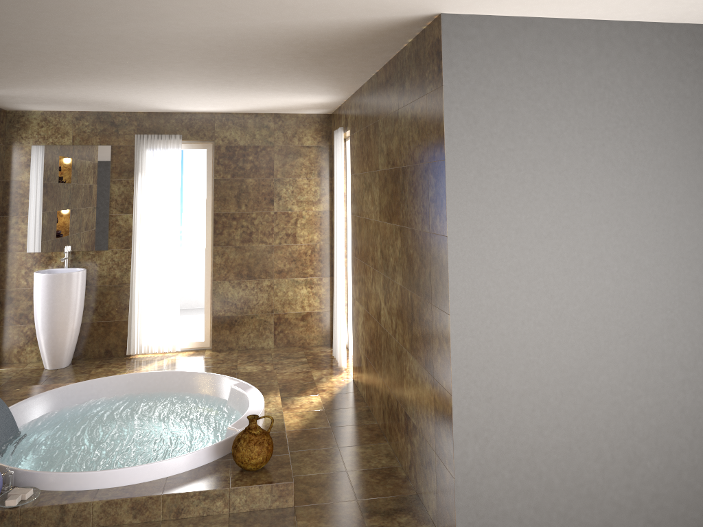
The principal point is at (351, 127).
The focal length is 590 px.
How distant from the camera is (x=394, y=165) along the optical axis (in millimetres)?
3775

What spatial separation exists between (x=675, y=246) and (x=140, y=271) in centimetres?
497

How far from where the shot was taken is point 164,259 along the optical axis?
20.1ft

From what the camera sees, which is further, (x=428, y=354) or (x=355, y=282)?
(x=355, y=282)

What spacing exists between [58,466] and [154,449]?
0.53 meters

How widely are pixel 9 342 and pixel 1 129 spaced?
2096mm

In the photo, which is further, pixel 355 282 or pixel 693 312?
pixel 355 282

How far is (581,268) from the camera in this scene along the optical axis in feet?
9.41

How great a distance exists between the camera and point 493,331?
276 cm

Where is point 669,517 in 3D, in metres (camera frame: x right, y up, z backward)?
(1.51, -1.85, -2.81)

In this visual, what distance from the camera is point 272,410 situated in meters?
4.14

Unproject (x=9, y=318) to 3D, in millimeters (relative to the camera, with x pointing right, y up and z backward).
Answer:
(-3377, -1885, -5854)

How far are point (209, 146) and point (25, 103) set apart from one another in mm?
1803

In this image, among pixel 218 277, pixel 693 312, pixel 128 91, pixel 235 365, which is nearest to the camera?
pixel 693 312

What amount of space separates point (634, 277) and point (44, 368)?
209 inches

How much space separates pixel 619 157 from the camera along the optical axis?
2.97m

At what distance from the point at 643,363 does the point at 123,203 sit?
501 centimetres

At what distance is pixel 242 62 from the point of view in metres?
3.95

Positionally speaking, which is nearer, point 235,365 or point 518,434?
point 518,434

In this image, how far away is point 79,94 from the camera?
5124 millimetres

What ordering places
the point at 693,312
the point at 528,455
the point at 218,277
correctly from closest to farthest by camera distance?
1. the point at 528,455
2. the point at 693,312
3. the point at 218,277

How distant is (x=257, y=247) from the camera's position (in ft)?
20.8

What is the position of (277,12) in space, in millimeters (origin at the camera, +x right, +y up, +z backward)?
(-357, 549, -2848)
